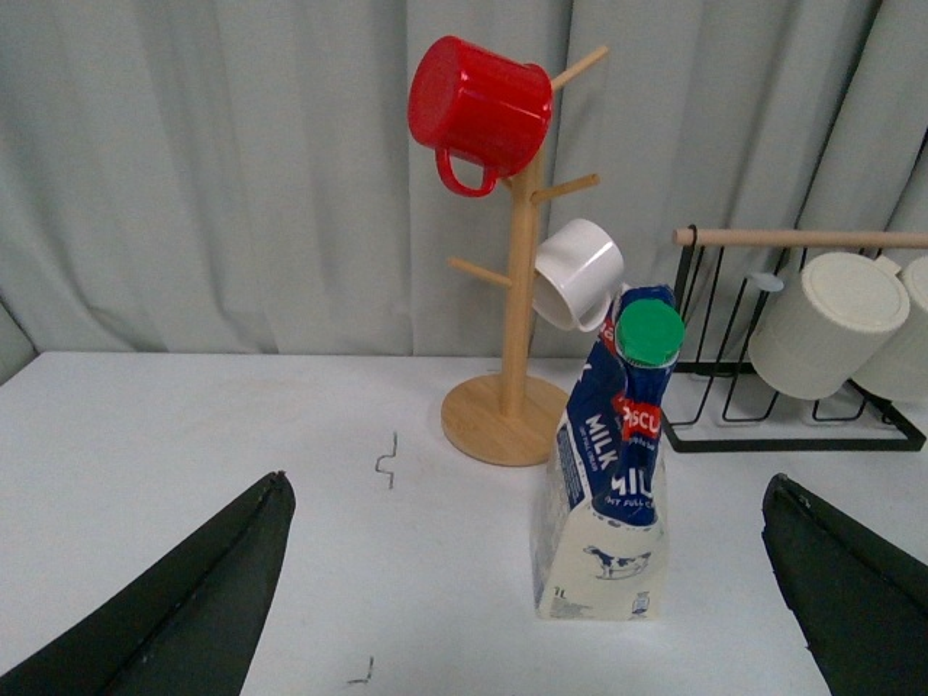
**Question:** Sweeping the gripper from the image's right edge toward its left edge, which object does it meet first, the cup or the green cap @ (648,322)?
**Answer:** the green cap

**Question:** If tape were laid horizontally from the left edge of the picture, which would it reach using less tape, the cup or the green cap @ (648,322)?
**Answer:** the cup

